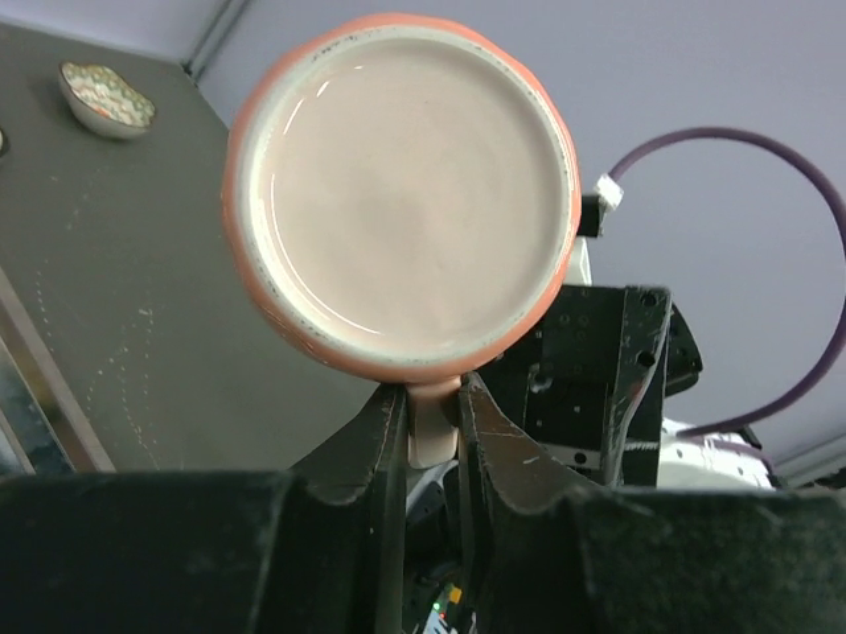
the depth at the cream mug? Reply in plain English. Depth: 4.1 inches.
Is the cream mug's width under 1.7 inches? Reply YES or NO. NO
